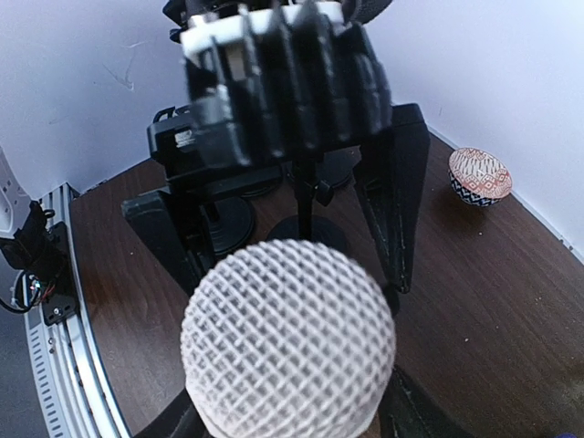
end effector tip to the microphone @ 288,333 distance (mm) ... 35
